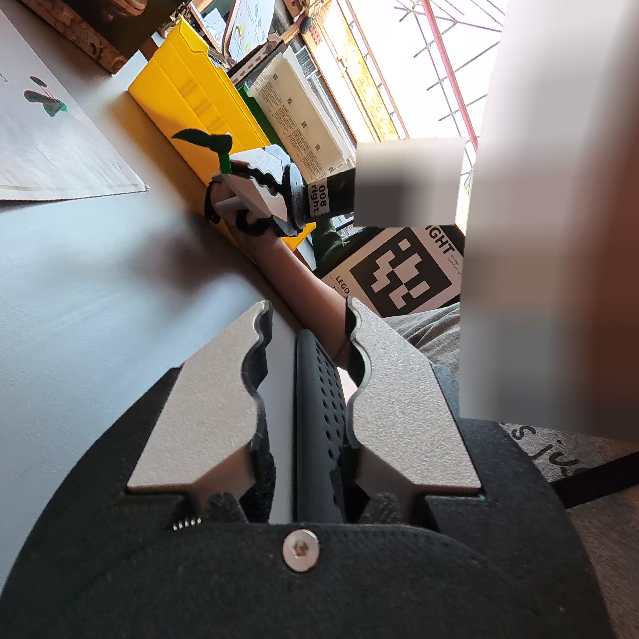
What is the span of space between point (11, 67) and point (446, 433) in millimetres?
333

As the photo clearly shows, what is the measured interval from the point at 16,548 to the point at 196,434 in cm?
7.4

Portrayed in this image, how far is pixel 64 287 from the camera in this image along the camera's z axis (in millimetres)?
153

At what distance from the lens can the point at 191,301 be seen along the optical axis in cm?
25.2

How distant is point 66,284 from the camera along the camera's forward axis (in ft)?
0.507

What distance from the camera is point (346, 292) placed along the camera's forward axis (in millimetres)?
704

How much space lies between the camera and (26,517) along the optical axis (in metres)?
0.093

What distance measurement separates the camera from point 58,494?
0.194 ft

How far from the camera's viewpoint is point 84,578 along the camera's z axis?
48 mm

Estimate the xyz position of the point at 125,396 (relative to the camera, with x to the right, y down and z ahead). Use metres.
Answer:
(-0.094, 0.038, 0.149)

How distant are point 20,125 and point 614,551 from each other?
0.443 meters

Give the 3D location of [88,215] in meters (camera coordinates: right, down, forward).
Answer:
(-0.146, -0.065, 0.199)

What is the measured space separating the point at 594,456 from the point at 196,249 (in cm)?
35.9

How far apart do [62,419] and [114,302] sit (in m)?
0.077

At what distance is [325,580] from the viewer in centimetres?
4.5

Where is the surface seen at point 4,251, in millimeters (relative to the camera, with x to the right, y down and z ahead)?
(-138, -29, 136)

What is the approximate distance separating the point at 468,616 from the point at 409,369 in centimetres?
5.7

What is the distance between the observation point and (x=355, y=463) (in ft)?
0.236
